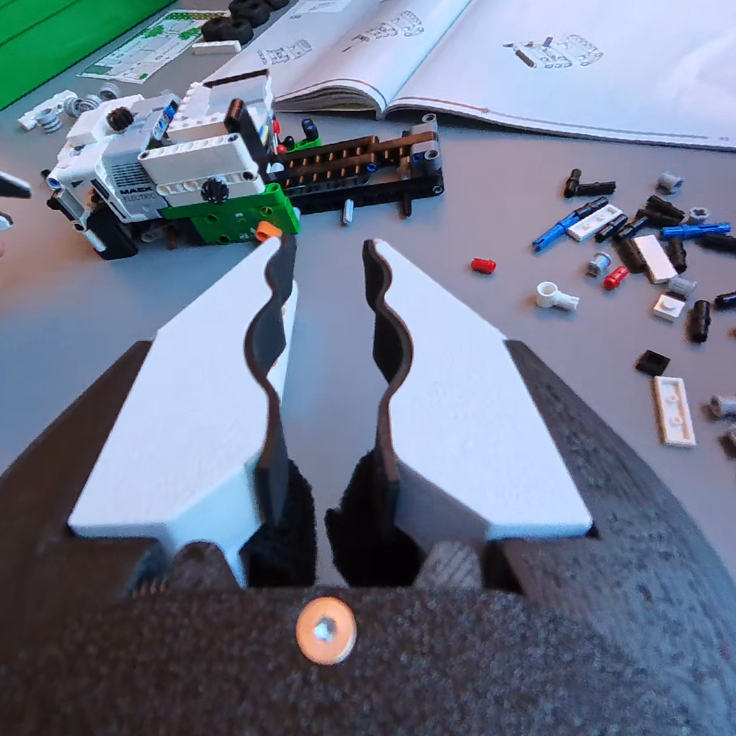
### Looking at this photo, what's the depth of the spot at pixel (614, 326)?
Around 19.7 centimeters

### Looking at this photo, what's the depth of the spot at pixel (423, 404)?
Around 8.3 centimeters

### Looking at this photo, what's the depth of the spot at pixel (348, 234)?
Around 25.3 centimeters

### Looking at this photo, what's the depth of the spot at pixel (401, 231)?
Around 24.7 centimeters

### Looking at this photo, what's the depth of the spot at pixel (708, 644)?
Around 6.0 centimeters

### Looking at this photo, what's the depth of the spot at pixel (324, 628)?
Around 5.7 centimeters

